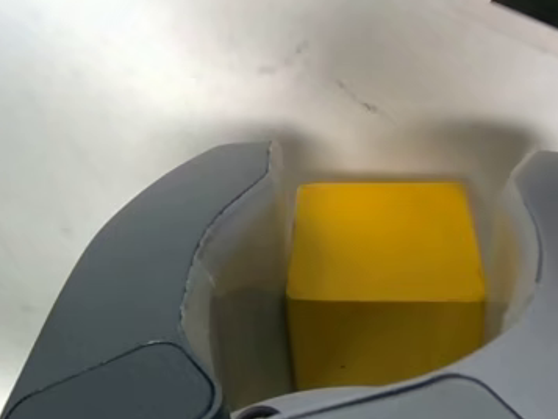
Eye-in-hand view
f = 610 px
### How far from the camera would you say point column 314, row 2 is?
Options: 21.1 centimeters | 14.6 centimeters | 30.4 centimeters
14.6 centimeters

### Quick one: depth of point column 189, row 21?
Options: 32.8 centimeters | 70.7 centimeters | 15.2 centimeters
15.2 centimeters

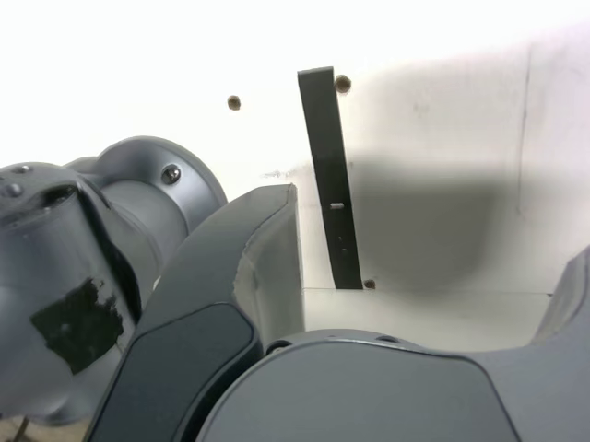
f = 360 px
### How far from the camera would you say point column 364, row 44 is?
Options: 28.8 centimeters | 11.2 centimeters | 18.0 centimeters
18.0 centimeters

### Quick one: depth of the strip at pixel column 329, row 175?
Options: 22.0 centimeters | 10.2 centimeters
22.0 centimeters

